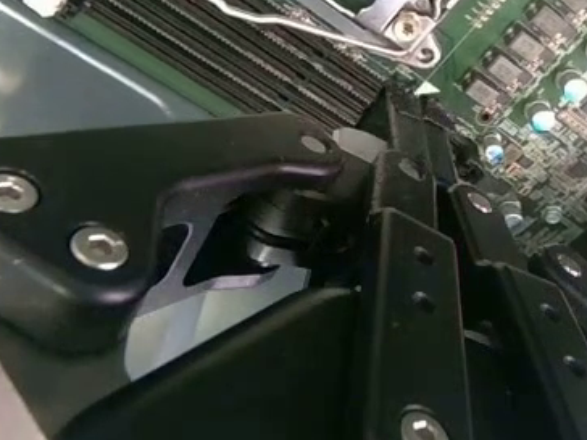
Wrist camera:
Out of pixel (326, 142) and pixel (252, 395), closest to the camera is pixel (252, 395).
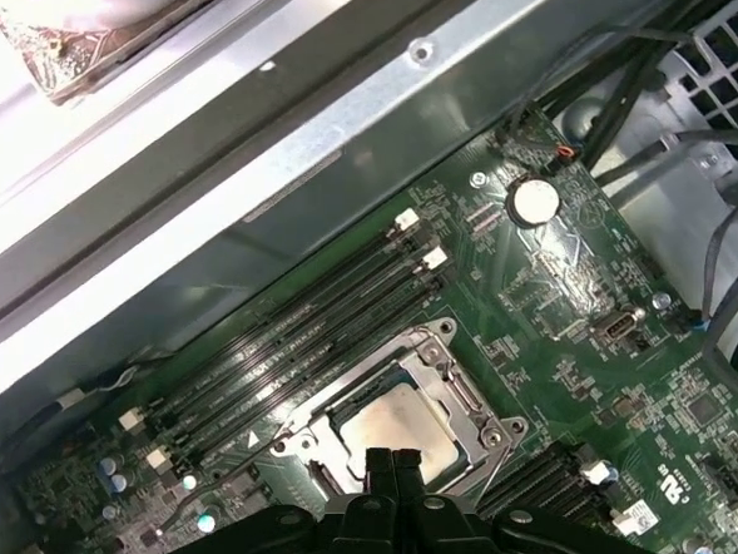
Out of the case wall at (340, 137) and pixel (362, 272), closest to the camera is the case wall at (340, 137).
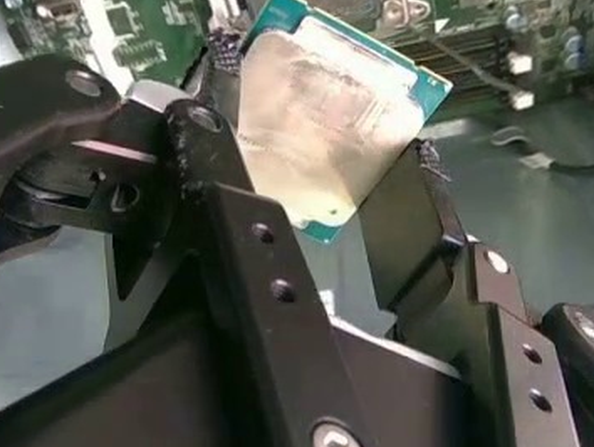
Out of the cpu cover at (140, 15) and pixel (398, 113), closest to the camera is pixel (398, 113).
